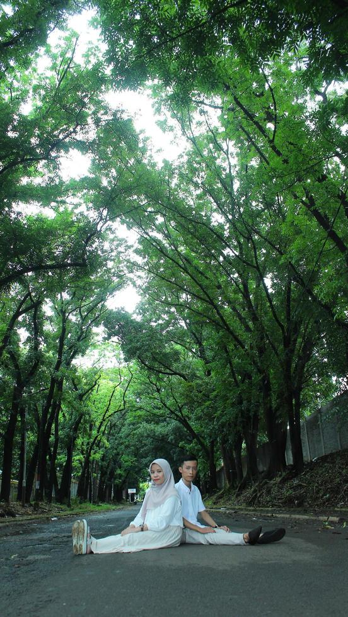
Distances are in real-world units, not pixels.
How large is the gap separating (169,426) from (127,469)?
26.8 metres

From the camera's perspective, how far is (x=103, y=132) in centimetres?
1236

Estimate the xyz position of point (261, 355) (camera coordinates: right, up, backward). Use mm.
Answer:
(2871, -1533, -16016)

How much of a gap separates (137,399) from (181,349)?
11858mm

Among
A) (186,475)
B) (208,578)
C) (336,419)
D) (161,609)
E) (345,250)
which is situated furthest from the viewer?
(336,419)

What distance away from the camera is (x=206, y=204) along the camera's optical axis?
15.1 meters

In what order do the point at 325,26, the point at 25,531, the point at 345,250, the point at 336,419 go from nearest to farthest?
the point at 325,26 → the point at 345,250 → the point at 25,531 → the point at 336,419

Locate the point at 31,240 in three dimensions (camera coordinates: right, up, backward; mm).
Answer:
(-3636, 1742, -12492)

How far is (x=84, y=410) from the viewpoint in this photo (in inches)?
1078

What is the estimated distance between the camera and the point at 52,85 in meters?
12.1

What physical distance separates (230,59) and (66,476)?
28.6 metres

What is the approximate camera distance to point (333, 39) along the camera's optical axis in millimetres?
5410

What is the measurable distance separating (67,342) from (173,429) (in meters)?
11.9

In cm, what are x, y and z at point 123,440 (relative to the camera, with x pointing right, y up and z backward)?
(-407, -1073, -3984)

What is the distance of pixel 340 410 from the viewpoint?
12.4 m

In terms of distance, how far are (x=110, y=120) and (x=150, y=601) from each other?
11.4 metres

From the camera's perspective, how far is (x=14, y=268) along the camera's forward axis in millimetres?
13000

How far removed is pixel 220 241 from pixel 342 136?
7.60 metres

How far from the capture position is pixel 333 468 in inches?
539

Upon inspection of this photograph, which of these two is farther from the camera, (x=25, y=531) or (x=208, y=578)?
(x=25, y=531)

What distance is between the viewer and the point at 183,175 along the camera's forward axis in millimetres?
14422

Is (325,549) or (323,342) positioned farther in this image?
(323,342)

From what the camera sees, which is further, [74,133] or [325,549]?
[74,133]
